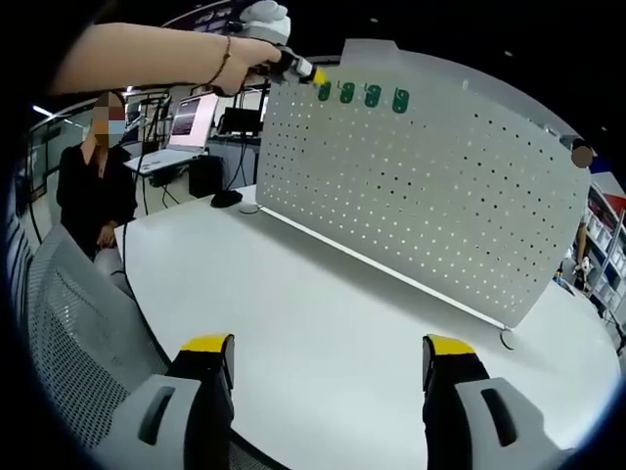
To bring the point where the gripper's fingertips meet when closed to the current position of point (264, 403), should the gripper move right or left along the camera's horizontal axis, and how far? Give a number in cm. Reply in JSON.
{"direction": "left", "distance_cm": 7.3}

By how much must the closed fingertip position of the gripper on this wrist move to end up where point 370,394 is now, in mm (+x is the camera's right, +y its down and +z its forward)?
(40, 119, 56)

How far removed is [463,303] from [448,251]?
0.386 feet

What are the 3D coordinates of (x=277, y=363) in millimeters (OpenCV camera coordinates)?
(-55, 140, 202)

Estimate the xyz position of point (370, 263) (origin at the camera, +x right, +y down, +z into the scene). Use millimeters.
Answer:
(92, 48, 417)

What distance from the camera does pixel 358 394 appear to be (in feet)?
0.599

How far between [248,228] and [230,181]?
2.212 metres

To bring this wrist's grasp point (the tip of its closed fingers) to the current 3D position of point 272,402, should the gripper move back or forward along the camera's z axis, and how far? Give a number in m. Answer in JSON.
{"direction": "forward", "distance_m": 0.031}

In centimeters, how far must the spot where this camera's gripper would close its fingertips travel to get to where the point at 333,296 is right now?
19.4

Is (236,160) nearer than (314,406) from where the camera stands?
No

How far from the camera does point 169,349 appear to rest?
17.0cm

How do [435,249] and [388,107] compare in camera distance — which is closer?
[388,107]

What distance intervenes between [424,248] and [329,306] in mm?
200

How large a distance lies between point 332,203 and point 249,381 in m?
0.348

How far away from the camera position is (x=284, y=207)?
0.494 m

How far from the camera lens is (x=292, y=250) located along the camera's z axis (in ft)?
1.343

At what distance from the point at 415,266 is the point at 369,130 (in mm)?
265

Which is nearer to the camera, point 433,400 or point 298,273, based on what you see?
point 433,400

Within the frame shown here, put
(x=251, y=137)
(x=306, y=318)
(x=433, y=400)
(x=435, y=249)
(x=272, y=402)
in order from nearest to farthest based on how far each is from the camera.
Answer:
(x=433, y=400) → (x=272, y=402) → (x=306, y=318) → (x=435, y=249) → (x=251, y=137)

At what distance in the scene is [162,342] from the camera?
17.3cm

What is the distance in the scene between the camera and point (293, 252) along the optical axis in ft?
1.321

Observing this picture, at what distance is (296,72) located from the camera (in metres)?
0.234

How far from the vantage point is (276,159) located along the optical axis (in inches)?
18.07

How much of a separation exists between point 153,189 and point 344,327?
345.9 cm

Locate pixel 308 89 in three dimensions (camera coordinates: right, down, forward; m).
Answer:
(-0.035, -0.317, 0.349)

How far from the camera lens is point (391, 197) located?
1.141 ft

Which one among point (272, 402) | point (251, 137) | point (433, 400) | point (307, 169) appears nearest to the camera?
point (433, 400)
